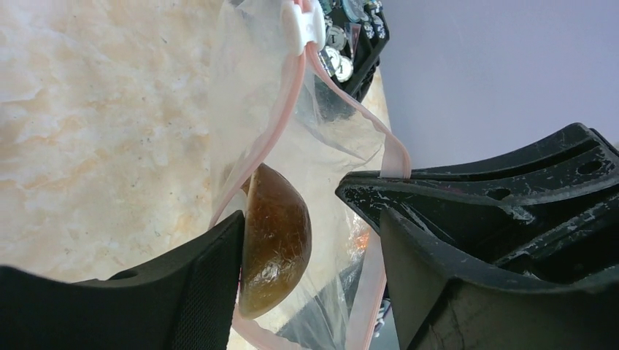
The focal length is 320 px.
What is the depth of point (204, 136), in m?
0.34
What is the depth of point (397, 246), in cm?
11.7
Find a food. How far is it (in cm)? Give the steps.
Location: (278, 226)
Endpoints: (244, 240), (311, 243)
Span in pixels = √((311 - 244)² + (243 - 240)²) = 67 px
Actual span ≈ 3.1 cm
Distance = focal length × actual span / span in pixels = 320 × 3.1 / 67 = 14.8 cm
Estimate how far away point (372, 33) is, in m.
0.59
